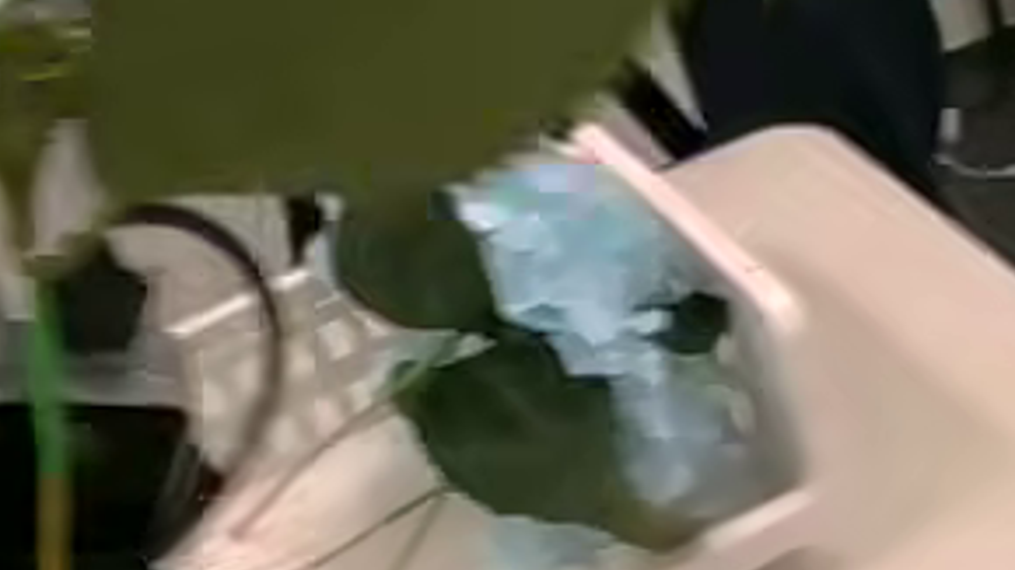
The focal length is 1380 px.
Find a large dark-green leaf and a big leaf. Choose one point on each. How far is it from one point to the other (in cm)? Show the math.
Large dark-green leaf: at (512, 424), depth ≈ 58.6 cm
Big leaf: at (407, 264), depth ≈ 59.8 cm
Offset across the image ≈ 8.3 cm
Depth offset = 59.8 − 58.6 = 1.2 cm
Straight-line distance = √(offset across the image² + depth offset²) = √(8.3² + 1.2²) = 8.4 cm
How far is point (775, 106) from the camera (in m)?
1.108
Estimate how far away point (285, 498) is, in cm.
75.7
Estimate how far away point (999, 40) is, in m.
2.615
